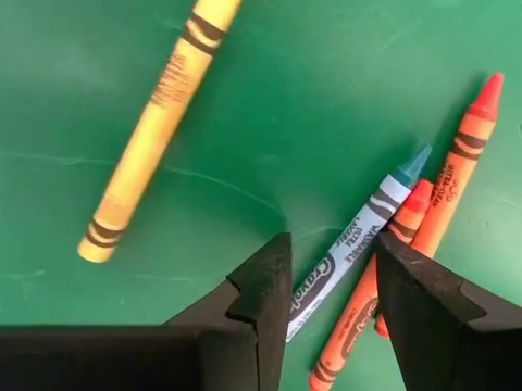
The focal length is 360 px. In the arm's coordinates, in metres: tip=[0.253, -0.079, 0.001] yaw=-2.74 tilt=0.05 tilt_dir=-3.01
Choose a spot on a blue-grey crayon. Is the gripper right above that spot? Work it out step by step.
Blue-grey crayon: at (355, 249)
Going straight down, the gripper lands at: (338, 246)
Gap right in the picture ≈ 0.005 m
Gap up in the picture ≈ 0.000 m
Picture right, in the arm's axes = (cos(yaw), sin(yaw)) = (cos(-2.74), sin(-2.74)) = (-0.920, -0.391)
Picture up, in the arm's axes = (-sin(yaw), cos(yaw)) = (0.391, -0.920)
Move = gap right * picture right + gap up * picture up = 0.005 * (-0.920, -0.391) + 0.000 * (0.391, -0.920) = (-0.005, -0.002) m
Goal = tip + move = (0.253, -0.079) + (-0.005, -0.002) = (0.248, -0.081) m
Distance to move = sqrt((-0.005)^2 + (-0.002)^2) = 0.005 m
Lined up (within 0.02 m)? 0.005 < 0.02, so yes
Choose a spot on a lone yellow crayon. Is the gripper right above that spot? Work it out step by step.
Lone yellow crayon: at (158, 128)
Going straight down, the gripper lands at: (338, 246)
Gap right in the picture ≈ -0.050 m
Gap up in the picture ≈ 0.039 m
Picture right, in the arm's axes = (cos(yaw), sin(yaw)) = (cos(-2.74), sin(-2.74)) = (-0.920, -0.391)
Picture up, in the arm's axes = (-sin(yaw), cos(yaw)) = (0.391, -0.920)
Move = gap right * picture right + gap up * picture up = -0.050 * (-0.920, -0.391) + 0.039 * (0.391, -0.920) = (0.061, -0.016) m
Goal = tip + move = (0.253, -0.079) + (0.061, -0.016) = (0.314, -0.095) m
Distance to move = sqrt(0.061^2 + (-0.016)^2) = 0.063 m
Lined up (within 0.02 m)? 0.063 >= 0.02, so no
